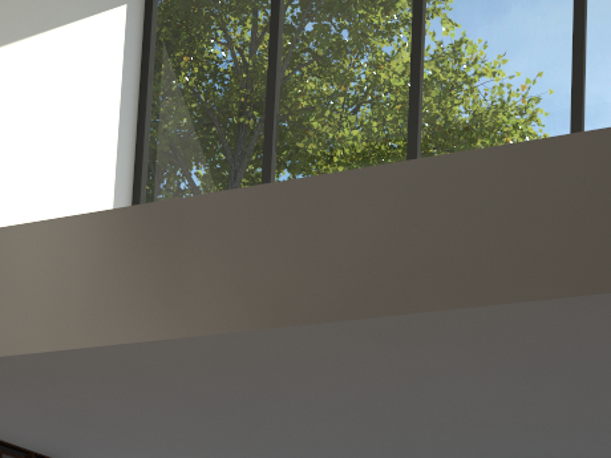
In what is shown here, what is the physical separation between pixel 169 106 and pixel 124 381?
10.5 feet

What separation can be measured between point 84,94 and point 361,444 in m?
2.80

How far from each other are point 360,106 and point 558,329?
3306mm

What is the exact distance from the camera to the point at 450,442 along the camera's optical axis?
203 inches

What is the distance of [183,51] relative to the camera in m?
7.50

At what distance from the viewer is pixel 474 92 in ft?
21.5

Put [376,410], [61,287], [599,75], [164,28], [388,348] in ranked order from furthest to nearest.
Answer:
[164,28] > [599,75] > [376,410] > [61,287] > [388,348]

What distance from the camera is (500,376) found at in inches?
165

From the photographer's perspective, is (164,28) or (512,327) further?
(164,28)

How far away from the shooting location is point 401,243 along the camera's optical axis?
12.2ft

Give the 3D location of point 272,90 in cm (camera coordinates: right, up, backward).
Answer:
(-19, 75, -708)

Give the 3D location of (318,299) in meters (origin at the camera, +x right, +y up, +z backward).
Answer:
(0.04, -0.22, -3.77)

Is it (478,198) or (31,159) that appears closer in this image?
(478,198)

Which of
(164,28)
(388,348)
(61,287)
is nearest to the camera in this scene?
(388,348)

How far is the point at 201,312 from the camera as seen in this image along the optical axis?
394 centimetres

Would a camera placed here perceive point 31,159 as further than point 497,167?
Yes

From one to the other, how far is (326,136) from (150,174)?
1.14 metres

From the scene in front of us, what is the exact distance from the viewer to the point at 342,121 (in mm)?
6837

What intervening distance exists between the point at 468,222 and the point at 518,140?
2782mm

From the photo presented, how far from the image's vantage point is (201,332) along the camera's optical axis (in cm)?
391

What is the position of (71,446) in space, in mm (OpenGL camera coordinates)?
(-1161, -1037, -5612)

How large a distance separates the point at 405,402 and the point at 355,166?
2.34 metres

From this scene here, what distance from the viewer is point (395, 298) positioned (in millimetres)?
3657
